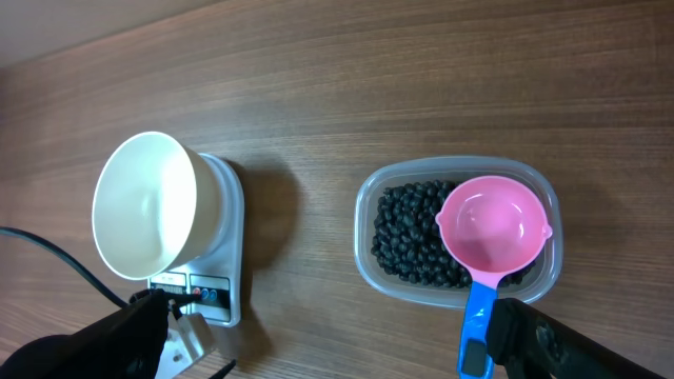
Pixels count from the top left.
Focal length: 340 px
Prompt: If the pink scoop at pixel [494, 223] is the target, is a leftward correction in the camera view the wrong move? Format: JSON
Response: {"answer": "yes"}

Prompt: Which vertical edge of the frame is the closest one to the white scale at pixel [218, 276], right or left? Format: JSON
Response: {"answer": "left"}

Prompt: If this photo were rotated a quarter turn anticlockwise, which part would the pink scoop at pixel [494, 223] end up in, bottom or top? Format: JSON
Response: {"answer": "top"}

